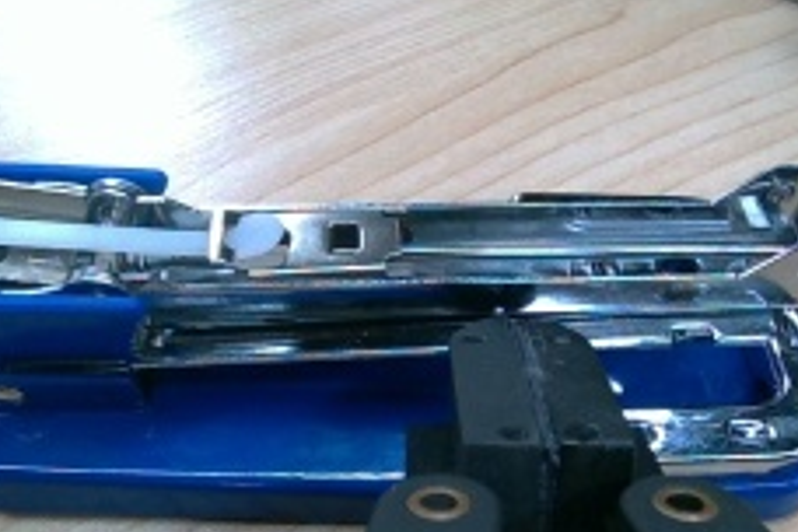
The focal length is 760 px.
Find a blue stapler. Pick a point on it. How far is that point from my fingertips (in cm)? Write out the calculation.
Where the fingertips would meet: at (502, 425), depth ≈ 11.4 cm
Blue stapler: at (204, 348), depth ≈ 10.3 cm
Ahead = object depth - fingertip depth = 10.3 - 11.4 = -1.1 cm
Right of the fingertips ≈ -4.1 cm
Down from the fingertips ≈ -1.1 cm
Total distance = √(ahead² + right² + down²) = √((-1.1)² + (-4.1)² + (-1.1)²) = 4.4 cm
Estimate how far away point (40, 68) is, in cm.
16.6
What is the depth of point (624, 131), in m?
0.17
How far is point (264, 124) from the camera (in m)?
0.16
